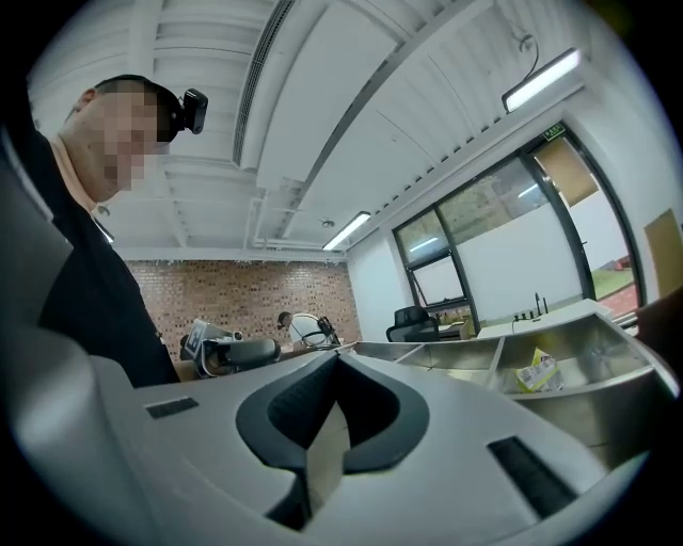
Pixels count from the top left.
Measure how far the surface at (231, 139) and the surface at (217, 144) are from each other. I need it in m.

Around 0.15 metres.

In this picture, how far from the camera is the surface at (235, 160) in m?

Around 1.09 metres.

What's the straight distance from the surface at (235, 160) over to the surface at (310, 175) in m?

Around 0.84 metres.

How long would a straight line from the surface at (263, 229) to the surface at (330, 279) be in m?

Around 1.61 metres.

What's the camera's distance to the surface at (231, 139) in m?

Around 1.07 metres.

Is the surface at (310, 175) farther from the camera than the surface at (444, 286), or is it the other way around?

The surface at (444, 286).

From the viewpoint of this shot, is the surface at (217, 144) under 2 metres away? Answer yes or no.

Yes.

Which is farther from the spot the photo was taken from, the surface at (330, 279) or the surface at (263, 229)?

The surface at (330, 279).

